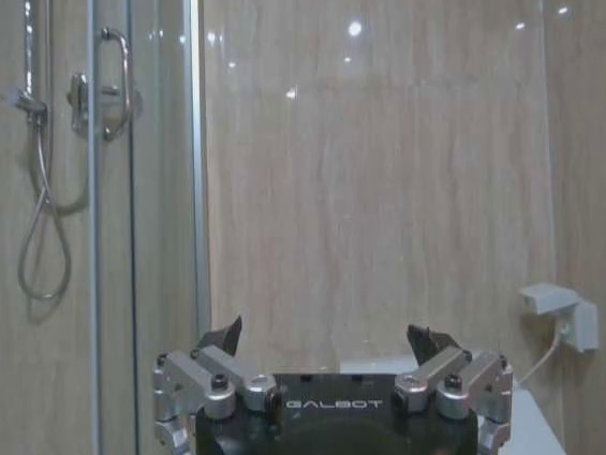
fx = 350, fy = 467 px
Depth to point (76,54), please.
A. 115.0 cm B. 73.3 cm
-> A
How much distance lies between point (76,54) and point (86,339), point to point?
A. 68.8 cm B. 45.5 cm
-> A
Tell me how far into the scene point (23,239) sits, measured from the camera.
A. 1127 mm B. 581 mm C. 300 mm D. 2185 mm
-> A
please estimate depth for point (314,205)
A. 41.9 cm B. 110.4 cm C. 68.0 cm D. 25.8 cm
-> B
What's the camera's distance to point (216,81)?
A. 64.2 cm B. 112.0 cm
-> B
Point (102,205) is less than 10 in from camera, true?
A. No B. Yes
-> A
